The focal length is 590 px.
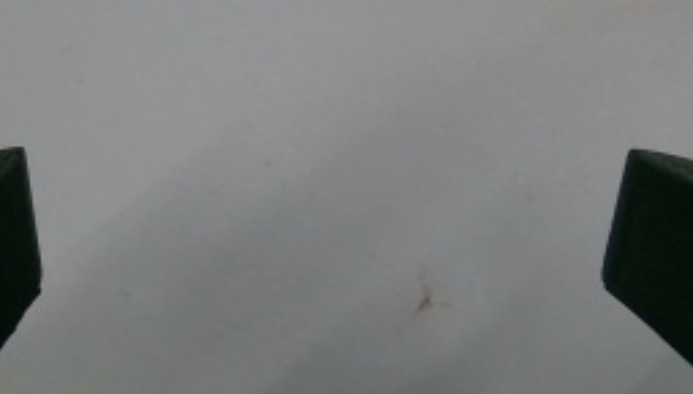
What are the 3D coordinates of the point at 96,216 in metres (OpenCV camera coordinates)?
(-0.072, 0.006, 0.162)

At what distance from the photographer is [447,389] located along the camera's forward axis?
0.14 m

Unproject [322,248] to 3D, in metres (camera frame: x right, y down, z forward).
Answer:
(-0.007, 0.013, 0.158)

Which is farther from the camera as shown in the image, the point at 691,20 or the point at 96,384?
the point at 691,20

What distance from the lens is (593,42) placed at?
0.592 feet

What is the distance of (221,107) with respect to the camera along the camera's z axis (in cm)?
17.5

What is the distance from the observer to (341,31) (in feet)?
0.60

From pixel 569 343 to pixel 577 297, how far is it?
0.01 m

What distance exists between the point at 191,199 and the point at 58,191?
0.04 meters

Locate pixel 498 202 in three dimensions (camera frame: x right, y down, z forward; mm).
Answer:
(40, 1, 162)

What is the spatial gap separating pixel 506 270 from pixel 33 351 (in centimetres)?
12.4

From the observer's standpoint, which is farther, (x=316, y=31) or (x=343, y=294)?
(x=316, y=31)

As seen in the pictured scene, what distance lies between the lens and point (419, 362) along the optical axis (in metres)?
0.15

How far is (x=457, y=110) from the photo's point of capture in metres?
0.17

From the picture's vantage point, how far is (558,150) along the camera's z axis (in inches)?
6.59

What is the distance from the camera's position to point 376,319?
15.0cm

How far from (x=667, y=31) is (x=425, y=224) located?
0.09m

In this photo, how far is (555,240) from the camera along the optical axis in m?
0.16

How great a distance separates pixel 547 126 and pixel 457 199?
0.03m

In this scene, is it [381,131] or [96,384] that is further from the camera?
[381,131]

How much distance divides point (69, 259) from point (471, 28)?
0.449ft
